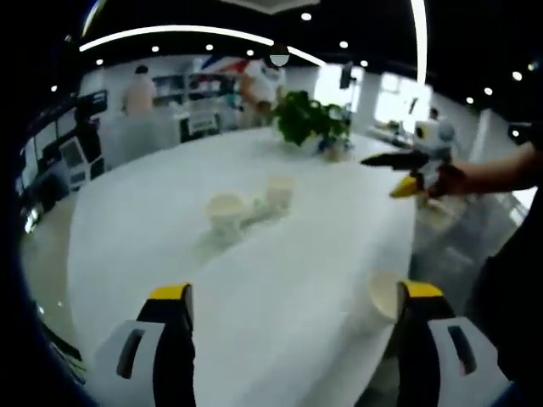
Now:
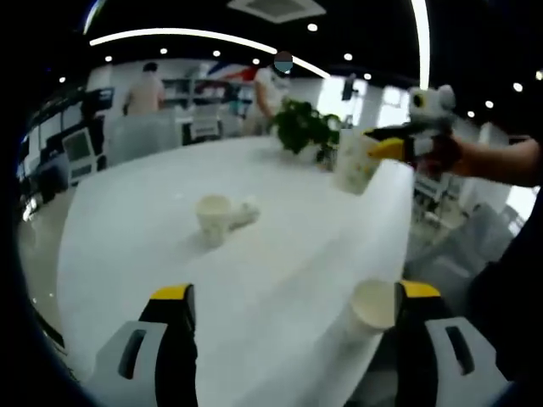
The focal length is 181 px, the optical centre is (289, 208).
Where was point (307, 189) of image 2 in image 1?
[312, 181]
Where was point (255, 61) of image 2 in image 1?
[249, 52]
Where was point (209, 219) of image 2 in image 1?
[221, 220]
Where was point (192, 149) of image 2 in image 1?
[192, 146]
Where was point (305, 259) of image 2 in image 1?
[317, 253]
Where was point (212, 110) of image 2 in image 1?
[208, 104]
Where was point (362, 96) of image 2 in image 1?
[360, 83]
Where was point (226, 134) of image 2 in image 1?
[224, 127]
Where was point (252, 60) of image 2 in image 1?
[246, 52]
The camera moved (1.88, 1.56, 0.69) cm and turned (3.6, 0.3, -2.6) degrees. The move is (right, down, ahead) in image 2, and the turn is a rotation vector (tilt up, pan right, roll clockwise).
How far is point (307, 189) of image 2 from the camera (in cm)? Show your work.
Match in image 1: (312, 181)
Lens distortion: small
Corrected for the turn = (312, 181) rotated by (-3.6, -0.3, 2.6) degrees = (312, 194)
Shift in x = 312 - 307 = 5 px, too small to triangulate
Estimated depth: about 63.5 cm
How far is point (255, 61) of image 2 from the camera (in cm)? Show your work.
Match in image 1: (249, 52)
Lens distortion: too large to triangulate
Estimated depth: about 447.0 cm
